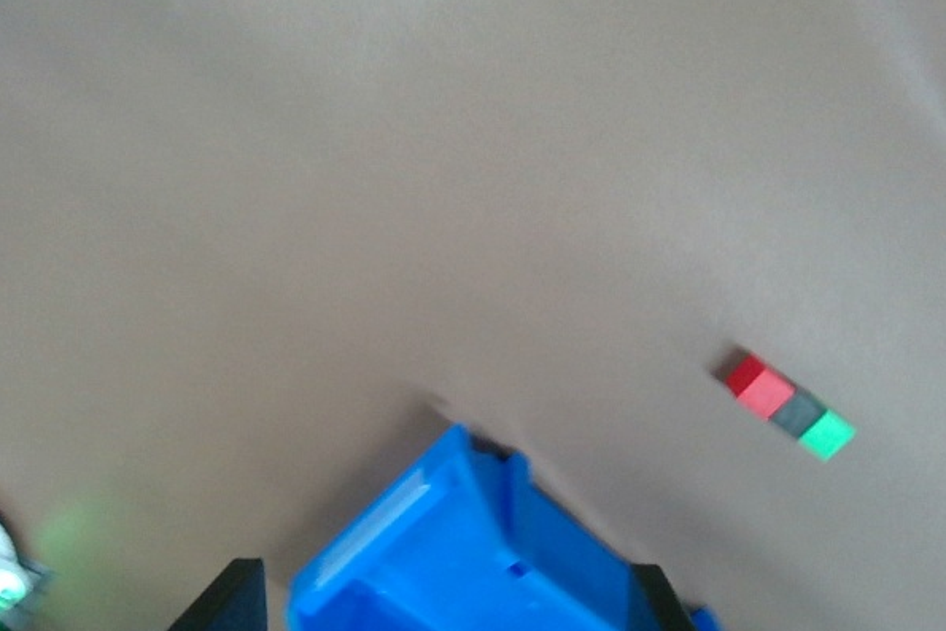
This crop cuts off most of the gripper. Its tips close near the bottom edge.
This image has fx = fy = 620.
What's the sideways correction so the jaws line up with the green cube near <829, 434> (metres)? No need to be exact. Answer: 0.29 m right
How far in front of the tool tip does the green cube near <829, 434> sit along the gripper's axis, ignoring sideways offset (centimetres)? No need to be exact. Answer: ~34 cm
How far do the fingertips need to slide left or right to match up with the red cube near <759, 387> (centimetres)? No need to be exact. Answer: 23 cm right
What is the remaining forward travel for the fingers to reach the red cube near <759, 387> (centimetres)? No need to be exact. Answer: ~34 cm
